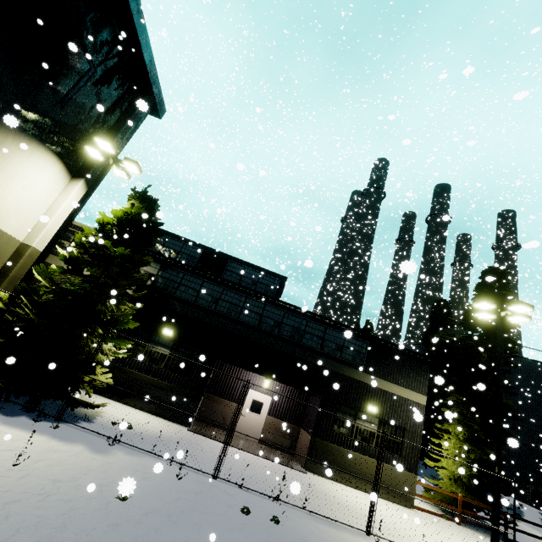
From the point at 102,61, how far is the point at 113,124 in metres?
2.80

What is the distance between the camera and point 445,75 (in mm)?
6113

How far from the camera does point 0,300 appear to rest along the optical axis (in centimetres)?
1109

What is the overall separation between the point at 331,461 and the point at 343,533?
5899 millimetres

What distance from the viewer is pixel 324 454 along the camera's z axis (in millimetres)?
13898

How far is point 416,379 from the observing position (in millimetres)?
15875

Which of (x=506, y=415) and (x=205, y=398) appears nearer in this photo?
(x=205, y=398)

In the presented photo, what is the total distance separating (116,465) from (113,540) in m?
2.98

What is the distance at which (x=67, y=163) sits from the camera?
12344 millimetres

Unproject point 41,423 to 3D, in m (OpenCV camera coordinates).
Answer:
(-6.84, 4.57, 8.09)

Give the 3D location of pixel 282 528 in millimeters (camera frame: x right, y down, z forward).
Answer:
(307, 6910, 7285)

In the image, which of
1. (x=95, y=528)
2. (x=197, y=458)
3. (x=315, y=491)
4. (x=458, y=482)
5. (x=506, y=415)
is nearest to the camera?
(x=95, y=528)

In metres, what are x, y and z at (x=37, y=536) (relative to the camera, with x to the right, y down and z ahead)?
(-3.67, 4.18, 4.27)

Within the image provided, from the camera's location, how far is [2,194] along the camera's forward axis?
10117 mm

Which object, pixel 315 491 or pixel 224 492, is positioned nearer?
pixel 224 492

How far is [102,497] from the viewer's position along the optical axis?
5781 millimetres

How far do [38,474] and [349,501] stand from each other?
11.3 meters

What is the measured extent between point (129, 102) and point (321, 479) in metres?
21.8

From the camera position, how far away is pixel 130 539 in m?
4.91

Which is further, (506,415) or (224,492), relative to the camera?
(506,415)

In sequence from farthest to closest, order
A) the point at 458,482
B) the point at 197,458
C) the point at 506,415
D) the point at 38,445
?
the point at 506,415, the point at 458,482, the point at 197,458, the point at 38,445

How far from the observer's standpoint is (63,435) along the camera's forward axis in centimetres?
785

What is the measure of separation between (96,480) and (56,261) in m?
12.8
